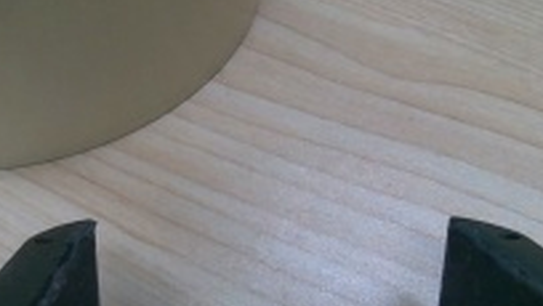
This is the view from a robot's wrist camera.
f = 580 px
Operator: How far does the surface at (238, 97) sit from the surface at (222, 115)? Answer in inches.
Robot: 0.3 in.
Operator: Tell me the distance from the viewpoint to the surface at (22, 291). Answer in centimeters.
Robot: 6.6 cm.
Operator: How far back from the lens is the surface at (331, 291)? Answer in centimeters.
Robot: 11.0 cm.
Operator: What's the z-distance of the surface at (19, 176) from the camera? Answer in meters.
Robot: 0.120 m.
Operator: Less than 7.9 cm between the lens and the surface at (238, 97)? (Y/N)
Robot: N.
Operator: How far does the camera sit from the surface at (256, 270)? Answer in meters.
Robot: 0.112 m.
